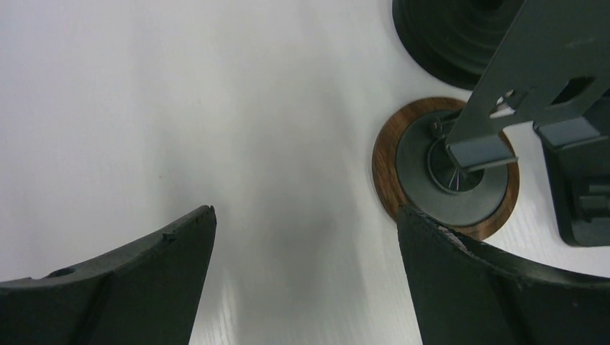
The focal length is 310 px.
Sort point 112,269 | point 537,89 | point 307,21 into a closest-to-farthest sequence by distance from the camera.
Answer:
point 112,269
point 537,89
point 307,21

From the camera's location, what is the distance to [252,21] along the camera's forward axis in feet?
0.66

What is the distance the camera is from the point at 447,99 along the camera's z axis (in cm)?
19.8

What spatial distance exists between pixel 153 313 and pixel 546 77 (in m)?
0.15

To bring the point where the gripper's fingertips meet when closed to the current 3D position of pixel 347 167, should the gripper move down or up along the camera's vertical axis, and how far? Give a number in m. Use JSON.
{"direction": "up", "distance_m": 0.022}

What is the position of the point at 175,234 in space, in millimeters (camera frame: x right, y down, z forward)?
(-45, 21, 105)

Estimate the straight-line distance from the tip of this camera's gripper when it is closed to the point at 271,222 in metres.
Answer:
0.04

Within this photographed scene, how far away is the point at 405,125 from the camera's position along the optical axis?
0.623 ft

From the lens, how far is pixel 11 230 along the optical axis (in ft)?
0.53

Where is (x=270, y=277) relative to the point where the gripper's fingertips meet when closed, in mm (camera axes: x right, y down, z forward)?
(-20, 39, 21)

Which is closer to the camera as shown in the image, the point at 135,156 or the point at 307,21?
the point at 135,156

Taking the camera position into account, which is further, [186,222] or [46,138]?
[46,138]

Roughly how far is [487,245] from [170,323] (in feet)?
0.34

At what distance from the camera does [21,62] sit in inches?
7.09

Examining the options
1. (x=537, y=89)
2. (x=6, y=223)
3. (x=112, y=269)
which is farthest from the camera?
(x=6, y=223)

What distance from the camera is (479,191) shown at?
0.18 m

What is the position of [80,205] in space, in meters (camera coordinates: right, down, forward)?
(-0.125, 0.017, 0.168)

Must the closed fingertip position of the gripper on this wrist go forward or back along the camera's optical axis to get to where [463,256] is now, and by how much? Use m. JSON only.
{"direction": "back", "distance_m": 0.063}

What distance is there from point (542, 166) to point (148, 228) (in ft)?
0.81

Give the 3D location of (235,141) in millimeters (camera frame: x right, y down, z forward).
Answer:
(-44, -19, 184)

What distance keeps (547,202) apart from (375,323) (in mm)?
135

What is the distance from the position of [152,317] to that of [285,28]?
0.18m

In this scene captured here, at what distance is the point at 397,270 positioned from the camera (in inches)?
7.00

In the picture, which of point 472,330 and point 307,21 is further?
point 307,21

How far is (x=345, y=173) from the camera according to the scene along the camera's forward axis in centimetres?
18.7

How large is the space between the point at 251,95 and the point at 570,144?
0.16m

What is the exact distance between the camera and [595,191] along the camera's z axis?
0.578ft
